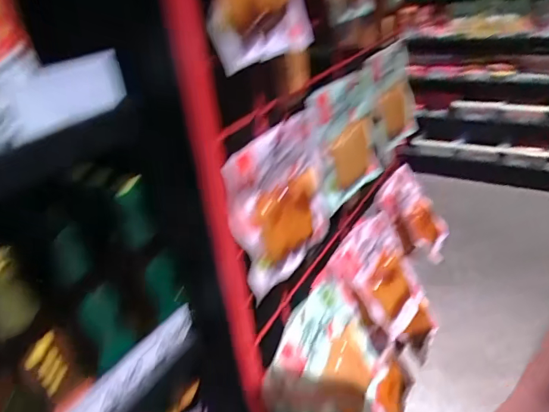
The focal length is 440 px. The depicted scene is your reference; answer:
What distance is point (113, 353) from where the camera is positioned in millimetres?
436

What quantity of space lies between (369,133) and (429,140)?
7.272 ft

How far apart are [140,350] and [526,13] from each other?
2523mm

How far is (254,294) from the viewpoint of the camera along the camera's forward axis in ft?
1.31

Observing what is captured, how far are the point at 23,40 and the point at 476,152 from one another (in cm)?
276.1

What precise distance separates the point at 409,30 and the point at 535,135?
3.329ft

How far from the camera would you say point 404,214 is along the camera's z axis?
2.365 feet

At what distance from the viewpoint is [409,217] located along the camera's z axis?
0.71 m

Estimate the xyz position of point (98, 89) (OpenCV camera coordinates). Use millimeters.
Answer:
(-141, -94, 352)

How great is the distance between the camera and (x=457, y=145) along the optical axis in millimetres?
2722

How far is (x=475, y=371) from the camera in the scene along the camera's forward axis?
1559mm

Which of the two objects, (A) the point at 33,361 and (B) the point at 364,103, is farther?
(B) the point at 364,103

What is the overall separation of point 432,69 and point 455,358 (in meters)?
1.49

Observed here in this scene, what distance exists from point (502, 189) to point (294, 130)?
2634mm

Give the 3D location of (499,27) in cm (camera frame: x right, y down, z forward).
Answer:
(116.3, -92.0, 226.8)

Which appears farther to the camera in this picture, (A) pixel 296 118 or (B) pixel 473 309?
(B) pixel 473 309

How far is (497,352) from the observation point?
63.99 inches

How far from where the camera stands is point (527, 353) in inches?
64.71

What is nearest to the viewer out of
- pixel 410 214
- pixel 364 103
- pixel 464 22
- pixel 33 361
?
pixel 33 361

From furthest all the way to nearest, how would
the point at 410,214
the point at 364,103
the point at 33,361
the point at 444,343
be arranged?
the point at 444,343
the point at 410,214
the point at 364,103
the point at 33,361

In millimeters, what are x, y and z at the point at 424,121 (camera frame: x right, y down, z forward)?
(881, -494, 2575)

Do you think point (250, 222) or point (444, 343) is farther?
point (444, 343)

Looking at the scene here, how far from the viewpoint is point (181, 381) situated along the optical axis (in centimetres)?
57.6
